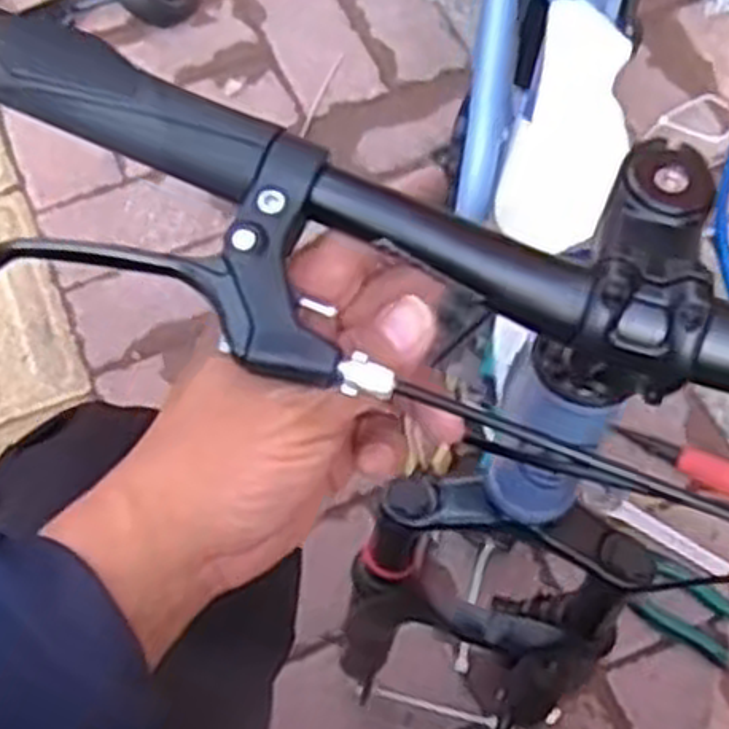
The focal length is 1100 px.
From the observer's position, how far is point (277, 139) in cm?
38.5

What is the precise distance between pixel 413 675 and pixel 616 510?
0.22 meters

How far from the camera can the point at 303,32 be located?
1.22 meters

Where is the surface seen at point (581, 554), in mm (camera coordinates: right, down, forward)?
(119, 105, 630)

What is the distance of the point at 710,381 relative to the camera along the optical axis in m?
0.39

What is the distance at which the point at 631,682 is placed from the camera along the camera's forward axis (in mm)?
915

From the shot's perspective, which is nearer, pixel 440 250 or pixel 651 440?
pixel 440 250

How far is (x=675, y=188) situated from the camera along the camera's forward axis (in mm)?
419

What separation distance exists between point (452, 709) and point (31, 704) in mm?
585

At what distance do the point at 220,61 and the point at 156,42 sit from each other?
8.5cm

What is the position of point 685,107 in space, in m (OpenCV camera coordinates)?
(0.335, -0.272, 1.178)

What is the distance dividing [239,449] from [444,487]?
0.28m

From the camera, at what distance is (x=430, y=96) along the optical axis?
3.869 feet

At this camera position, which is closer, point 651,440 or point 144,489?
point 144,489

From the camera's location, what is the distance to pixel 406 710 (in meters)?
0.89

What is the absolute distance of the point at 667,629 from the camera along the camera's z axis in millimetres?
931

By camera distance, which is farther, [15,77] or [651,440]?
[651,440]

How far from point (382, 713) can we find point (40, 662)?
56.8 centimetres

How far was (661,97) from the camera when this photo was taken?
1186 millimetres

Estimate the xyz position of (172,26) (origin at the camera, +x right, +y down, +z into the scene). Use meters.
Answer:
(-0.218, -0.385, 1.214)

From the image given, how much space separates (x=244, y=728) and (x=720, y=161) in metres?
0.85
